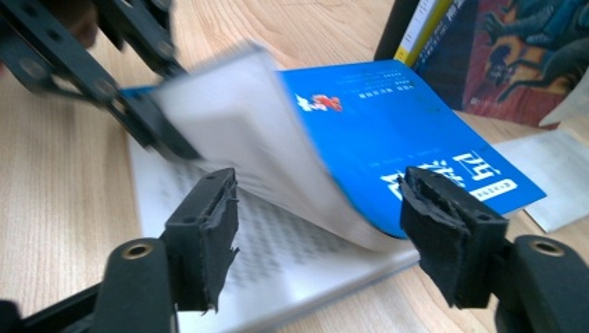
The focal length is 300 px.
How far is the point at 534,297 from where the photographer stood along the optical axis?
0.053 meters

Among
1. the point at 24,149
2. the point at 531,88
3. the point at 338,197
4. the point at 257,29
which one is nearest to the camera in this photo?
the point at 338,197

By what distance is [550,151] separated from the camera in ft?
0.930

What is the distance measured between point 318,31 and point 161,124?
0.282 meters

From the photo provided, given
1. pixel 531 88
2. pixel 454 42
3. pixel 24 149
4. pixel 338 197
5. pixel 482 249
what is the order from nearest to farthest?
pixel 482 249, pixel 338 197, pixel 24 149, pixel 454 42, pixel 531 88

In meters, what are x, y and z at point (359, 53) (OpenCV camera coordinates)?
(0.074, -0.129, 0.344)

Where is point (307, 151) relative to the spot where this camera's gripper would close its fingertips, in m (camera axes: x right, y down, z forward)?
(-0.003, -0.013, 0.016)

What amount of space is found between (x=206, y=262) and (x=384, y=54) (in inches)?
11.97

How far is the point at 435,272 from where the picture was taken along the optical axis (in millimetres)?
80

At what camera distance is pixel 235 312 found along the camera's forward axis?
143 mm

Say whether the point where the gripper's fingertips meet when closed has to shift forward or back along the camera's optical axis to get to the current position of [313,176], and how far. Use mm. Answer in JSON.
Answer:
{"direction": "forward", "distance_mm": 20}

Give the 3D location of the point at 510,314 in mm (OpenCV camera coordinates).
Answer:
(45, 31, 63)

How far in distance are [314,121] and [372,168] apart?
0.053 meters

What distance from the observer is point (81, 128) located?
21.2cm

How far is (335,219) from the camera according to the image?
0.142 metres

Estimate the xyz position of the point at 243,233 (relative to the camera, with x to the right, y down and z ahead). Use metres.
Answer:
(-0.028, 0.038, 0.170)

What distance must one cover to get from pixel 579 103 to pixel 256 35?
0.315 meters

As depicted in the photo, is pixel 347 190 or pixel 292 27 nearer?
pixel 347 190

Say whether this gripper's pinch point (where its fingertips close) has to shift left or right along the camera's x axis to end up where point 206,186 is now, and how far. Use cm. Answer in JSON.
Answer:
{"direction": "left", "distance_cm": 3.4}

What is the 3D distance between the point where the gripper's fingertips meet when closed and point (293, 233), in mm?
70

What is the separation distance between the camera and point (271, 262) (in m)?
0.161

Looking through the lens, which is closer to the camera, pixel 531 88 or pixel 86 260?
pixel 86 260

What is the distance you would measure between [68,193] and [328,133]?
0.543 ft

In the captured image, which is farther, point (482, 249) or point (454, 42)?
point (454, 42)

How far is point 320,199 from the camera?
0.136 metres

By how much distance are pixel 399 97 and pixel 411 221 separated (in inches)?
7.02

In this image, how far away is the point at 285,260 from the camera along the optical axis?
0.163 meters
